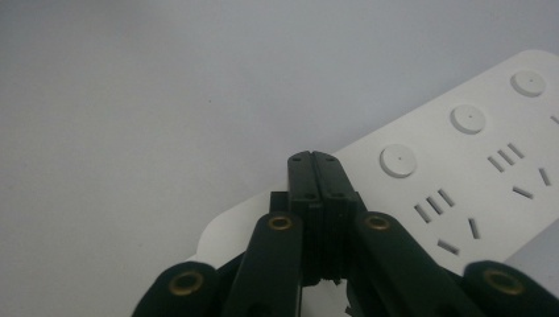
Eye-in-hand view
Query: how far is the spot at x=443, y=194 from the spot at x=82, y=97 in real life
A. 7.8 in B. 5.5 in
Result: A
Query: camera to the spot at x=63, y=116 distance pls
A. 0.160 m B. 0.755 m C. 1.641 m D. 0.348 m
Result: A
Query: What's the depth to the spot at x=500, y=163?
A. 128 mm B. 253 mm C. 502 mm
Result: A
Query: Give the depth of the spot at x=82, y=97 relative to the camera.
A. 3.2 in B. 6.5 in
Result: B
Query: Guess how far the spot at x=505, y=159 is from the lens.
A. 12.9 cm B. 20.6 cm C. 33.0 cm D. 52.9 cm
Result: A
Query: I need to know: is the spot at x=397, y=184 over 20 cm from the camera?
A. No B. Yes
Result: A
